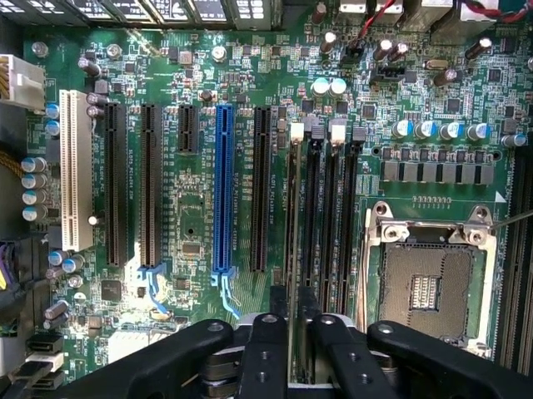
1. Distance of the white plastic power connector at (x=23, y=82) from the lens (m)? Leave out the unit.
0.164
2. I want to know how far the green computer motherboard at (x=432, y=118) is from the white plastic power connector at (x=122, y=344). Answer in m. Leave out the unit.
0.217
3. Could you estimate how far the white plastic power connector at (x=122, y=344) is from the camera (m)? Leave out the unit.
0.189
